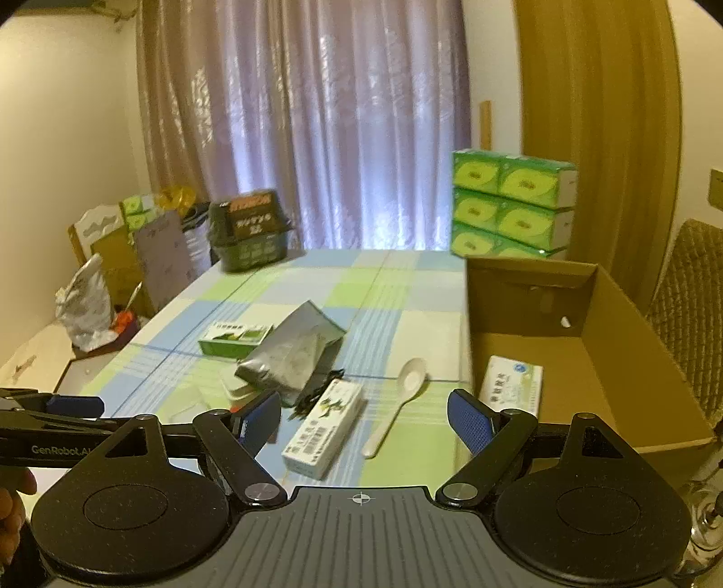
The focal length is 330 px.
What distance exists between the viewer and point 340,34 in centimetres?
117.2

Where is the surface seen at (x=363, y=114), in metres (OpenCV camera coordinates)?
(0.015, -0.932, 1.389)

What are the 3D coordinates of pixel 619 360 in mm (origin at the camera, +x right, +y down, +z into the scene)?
(322, 58, 327)

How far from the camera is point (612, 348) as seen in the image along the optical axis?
353 millimetres

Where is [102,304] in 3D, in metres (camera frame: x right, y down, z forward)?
(-0.977, -0.034, 1.009)

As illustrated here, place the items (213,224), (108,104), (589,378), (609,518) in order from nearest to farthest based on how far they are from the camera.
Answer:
(609,518)
(589,378)
(213,224)
(108,104)

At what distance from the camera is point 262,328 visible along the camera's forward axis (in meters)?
0.51

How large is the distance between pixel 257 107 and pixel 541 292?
5.025ft

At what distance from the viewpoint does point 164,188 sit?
1.67m

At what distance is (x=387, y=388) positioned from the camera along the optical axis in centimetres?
42.4

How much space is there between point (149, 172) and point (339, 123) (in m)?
1.18

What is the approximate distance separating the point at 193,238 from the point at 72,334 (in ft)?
2.53

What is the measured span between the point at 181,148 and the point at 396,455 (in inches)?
76.54

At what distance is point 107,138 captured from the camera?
1.34 metres

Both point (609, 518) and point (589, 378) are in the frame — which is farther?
point (589, 378)

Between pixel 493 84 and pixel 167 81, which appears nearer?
pixel 493 84

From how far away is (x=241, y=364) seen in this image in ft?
1.29

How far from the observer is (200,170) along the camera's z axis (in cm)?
158.9

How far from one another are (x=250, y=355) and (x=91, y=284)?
3.425 feet

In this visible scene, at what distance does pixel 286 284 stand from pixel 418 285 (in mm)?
274

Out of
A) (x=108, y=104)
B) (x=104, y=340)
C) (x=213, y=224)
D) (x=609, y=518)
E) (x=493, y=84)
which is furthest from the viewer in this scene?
(x=108, y=104)

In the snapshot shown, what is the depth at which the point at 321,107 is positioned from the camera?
1.37m

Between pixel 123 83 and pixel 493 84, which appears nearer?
pixel 493 84
